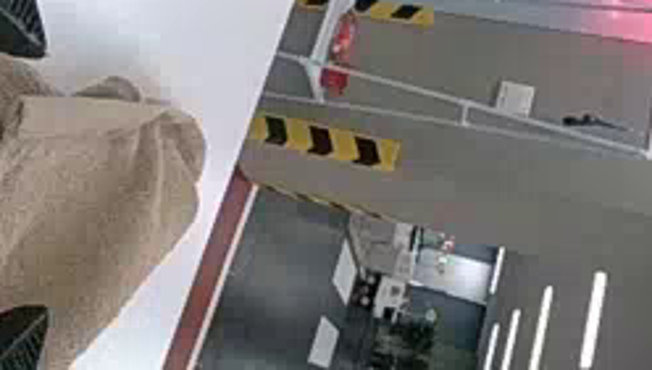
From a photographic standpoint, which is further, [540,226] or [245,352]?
[245,352]

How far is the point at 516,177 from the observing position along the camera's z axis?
211.9cm

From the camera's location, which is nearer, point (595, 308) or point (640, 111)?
point (640, 111)

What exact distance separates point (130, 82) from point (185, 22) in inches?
4.01

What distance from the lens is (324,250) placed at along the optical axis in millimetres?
5832

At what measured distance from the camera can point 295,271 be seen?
4751 mm

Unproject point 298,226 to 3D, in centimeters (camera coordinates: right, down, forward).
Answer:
(-23.0, 33.0, 451.9)

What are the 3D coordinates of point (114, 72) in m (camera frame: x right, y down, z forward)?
(-0.145, -0.077, 0.376)

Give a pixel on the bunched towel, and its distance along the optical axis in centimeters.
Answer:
[80,182], 32.4 centimeters

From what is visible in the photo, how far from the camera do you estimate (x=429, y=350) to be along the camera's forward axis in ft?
42.386

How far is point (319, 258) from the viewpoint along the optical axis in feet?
18.454

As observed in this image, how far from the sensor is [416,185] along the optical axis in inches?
92.34

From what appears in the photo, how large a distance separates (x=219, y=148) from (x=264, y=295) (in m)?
3.577

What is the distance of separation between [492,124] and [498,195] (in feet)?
0.869

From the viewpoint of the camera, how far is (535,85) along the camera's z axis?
88.16 inches

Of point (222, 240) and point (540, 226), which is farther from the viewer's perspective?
point (222, 240)

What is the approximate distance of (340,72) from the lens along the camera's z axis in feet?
6.846

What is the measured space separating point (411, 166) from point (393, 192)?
346mm
